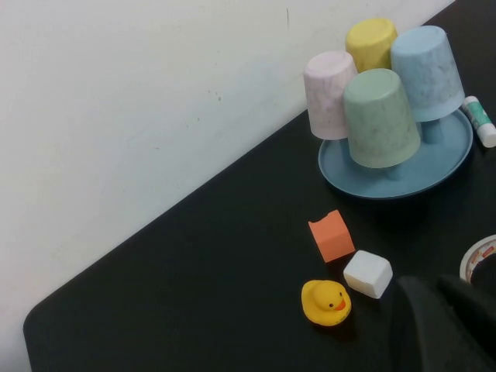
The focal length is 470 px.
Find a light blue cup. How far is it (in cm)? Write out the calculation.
Location: (428, 74)
Opposite edges: (412, 29), (440, 117)
Apparent size = sqrt((440 - 412)**2 + (117 - 29)**2) = 92 px
True size ~ 9.8 cm
Distance from the camera = focal length * true size / apparent size = 470 * 9.8 / 92 = 50.1 cm
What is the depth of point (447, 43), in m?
0.486
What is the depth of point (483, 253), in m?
0.436
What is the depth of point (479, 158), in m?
0.532
